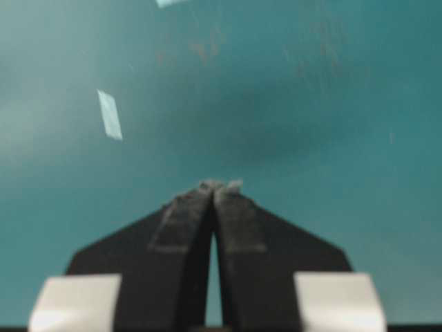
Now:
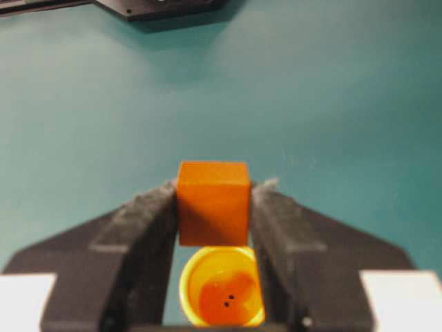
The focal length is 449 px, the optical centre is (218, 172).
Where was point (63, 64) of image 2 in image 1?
out of view
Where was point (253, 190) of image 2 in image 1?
moved
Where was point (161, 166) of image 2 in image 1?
out of view
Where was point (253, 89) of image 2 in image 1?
out of view
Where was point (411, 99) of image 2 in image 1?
out of view
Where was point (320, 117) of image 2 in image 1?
out of view
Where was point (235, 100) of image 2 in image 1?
out of view
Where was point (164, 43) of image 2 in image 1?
out of view
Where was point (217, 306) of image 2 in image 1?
out of view
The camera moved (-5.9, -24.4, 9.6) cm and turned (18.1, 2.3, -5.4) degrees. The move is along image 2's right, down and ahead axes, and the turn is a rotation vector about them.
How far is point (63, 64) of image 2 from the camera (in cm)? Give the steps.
In image 1: out of view, so can't triangulate
Depth: about 41.6 cm
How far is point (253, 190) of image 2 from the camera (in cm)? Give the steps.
In image 1: it moved, so can't triangulate
Depth: about 14.6 cm
